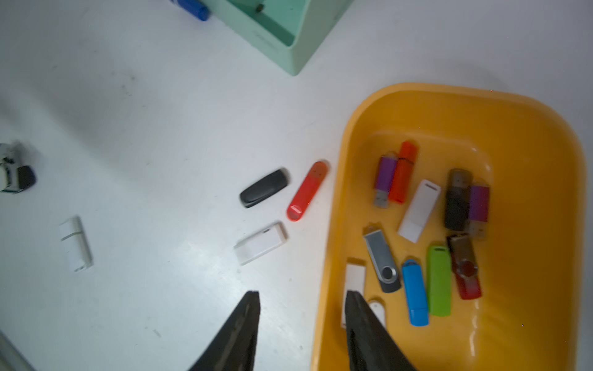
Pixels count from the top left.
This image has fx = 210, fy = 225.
In which lateral direction, left or right, does the white drive located at x=260, y=243 sit relative to the gripper?
left
In which lateral direction, left or right, does the black drive located at x=263, y=188 sit relative to the gripper?
left
Give me the fingertip distance to the red drive located at x=307, y=192. (Unit: metres)
0.120
How far forward must the end effector still travel before its fingertips draw even with the white drive located at x=260, y=243, in metres?
0.099
How far from the camera would you say the black drive located at x=263, y=188 is, in metres?
0.214
